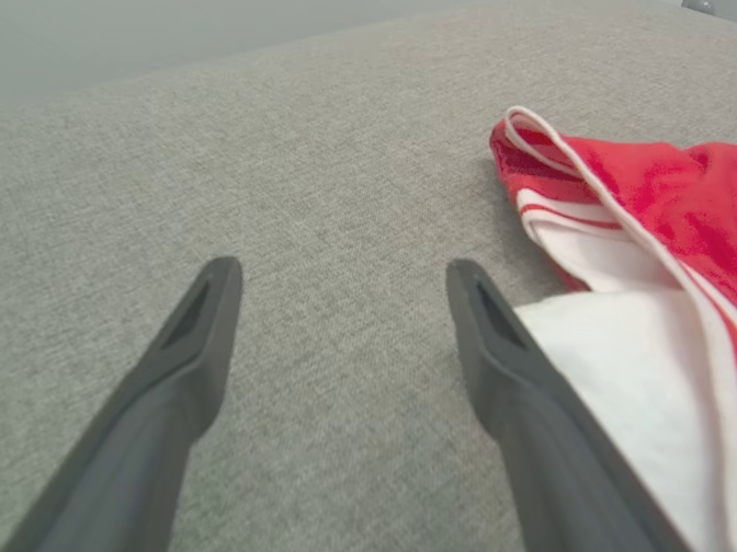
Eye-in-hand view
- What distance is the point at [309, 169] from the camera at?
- Looks like 193 millimeters.
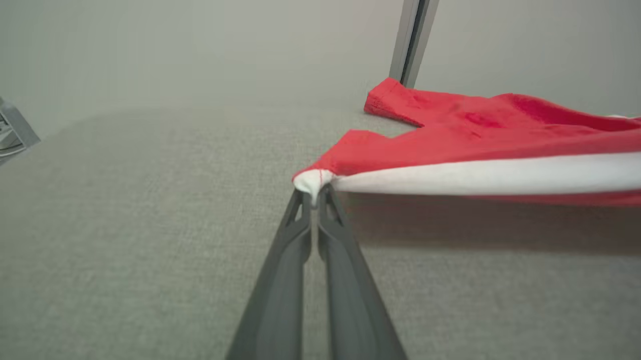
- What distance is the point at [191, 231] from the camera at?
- Looks like 154 millimeters.
